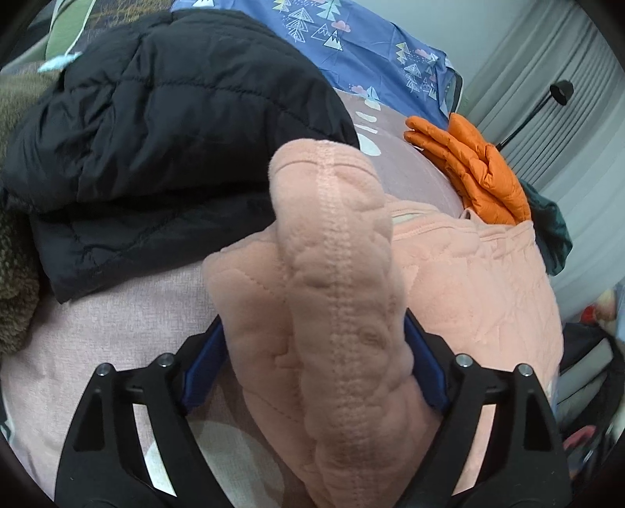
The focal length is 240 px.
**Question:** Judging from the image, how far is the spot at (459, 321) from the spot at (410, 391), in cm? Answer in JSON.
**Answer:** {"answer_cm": 5.8}

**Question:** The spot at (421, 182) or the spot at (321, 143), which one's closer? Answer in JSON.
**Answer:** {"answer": "spot at (321, 143)"}

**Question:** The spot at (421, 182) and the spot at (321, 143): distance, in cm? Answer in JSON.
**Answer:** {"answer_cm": 30.4}

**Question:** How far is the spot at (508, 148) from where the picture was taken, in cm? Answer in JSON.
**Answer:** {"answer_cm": 100.6}

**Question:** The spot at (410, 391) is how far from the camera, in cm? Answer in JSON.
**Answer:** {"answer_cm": 7.1}

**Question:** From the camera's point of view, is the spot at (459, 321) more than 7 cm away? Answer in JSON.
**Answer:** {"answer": true}

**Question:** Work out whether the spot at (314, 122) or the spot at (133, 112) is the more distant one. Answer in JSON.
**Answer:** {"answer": "spot at (314, 122)"}

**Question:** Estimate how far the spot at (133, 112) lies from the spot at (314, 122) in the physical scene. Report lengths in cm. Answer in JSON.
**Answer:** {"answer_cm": 9.1}

